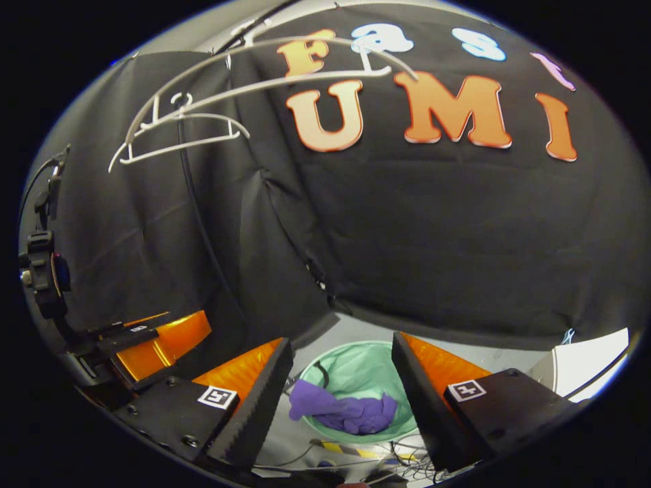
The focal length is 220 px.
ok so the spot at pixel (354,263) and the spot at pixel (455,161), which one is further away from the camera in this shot spot at pixel (354,263)
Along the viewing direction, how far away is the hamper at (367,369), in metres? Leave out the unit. 0.632
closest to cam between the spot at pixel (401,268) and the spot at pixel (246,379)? spot at pixel (246,379)
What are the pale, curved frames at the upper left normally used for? Hanging up clothes
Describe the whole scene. A gripper with black and orange fingers points toward a round, light green container with purple fabric in it. Behind it hangs a black backdrop decorated with colourful letters, and pale hangers are at the upper left. Cables lie on the floor near the bottom.
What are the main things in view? Gripper fingers, basket, cloth, hangers, letters, black curtain, cables
